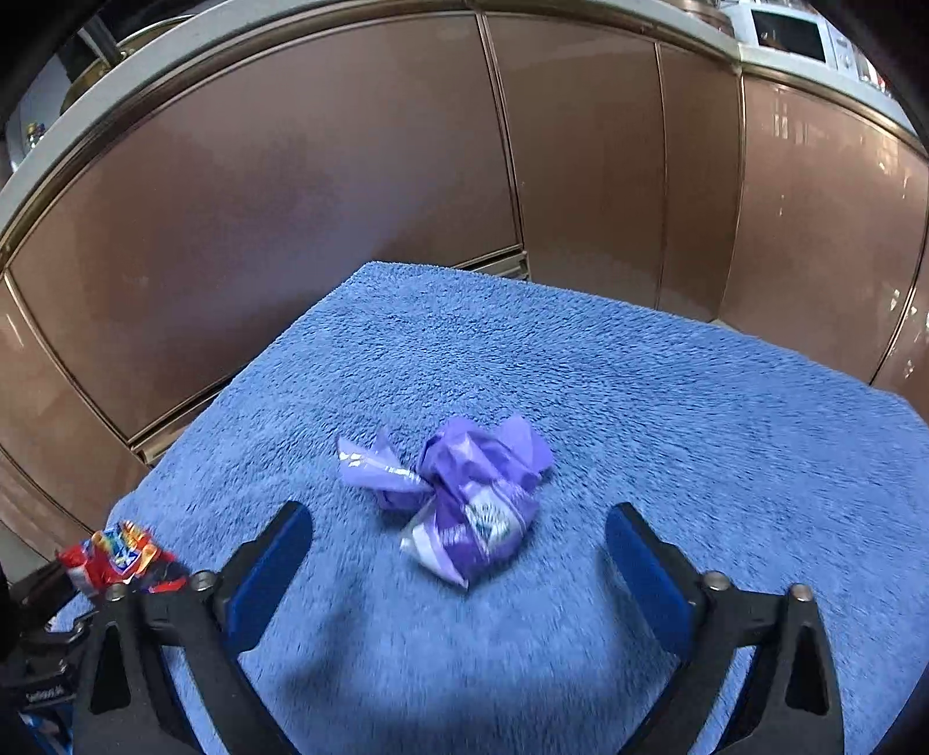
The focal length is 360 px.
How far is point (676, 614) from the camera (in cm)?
6.1
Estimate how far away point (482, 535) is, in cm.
11.2
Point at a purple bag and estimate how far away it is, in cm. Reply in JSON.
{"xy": [472, 483], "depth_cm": 11.4}
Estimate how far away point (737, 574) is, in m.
0.099
